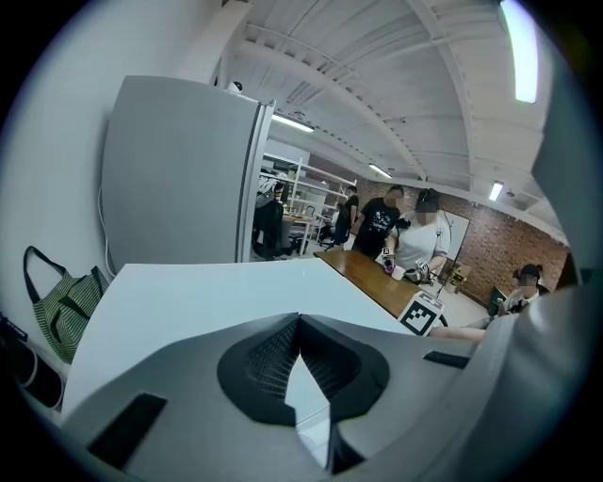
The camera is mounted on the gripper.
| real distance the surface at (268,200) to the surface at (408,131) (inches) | 102.3 |
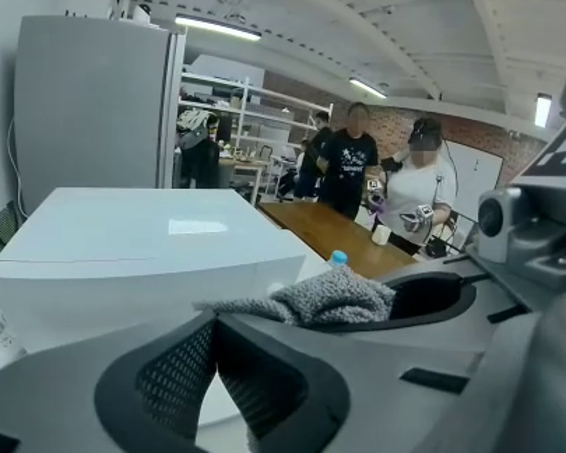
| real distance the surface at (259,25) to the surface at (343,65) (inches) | 63.8 |
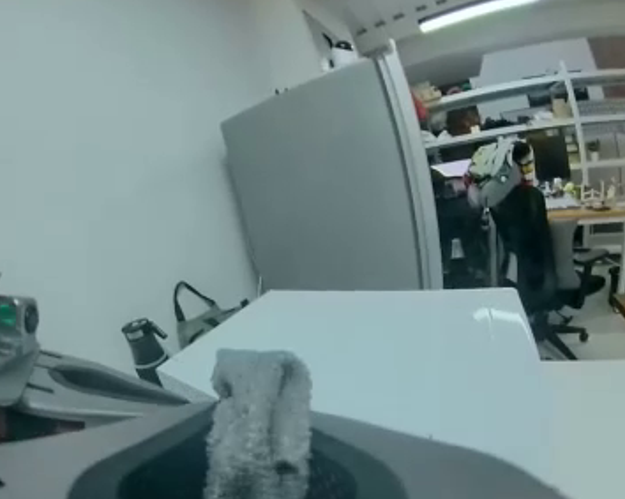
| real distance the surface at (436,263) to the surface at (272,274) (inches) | 18.9 |
